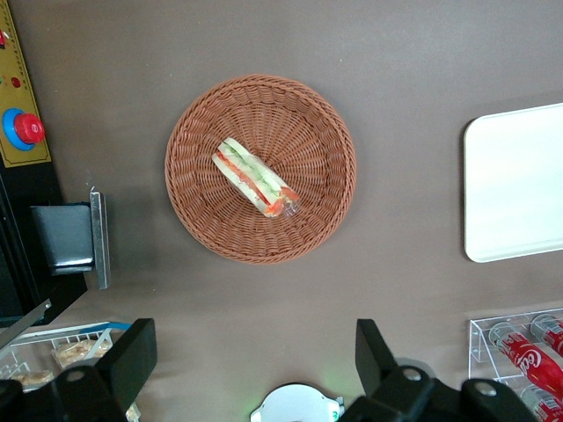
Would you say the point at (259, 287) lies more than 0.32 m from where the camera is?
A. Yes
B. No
A.
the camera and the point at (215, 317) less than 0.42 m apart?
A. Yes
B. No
B.
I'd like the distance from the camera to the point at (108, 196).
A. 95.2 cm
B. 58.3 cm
B.
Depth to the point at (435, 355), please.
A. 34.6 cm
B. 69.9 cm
B.
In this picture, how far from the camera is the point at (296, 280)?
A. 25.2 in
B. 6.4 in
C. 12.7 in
A.
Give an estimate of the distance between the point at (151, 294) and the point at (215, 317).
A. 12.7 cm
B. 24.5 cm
A.
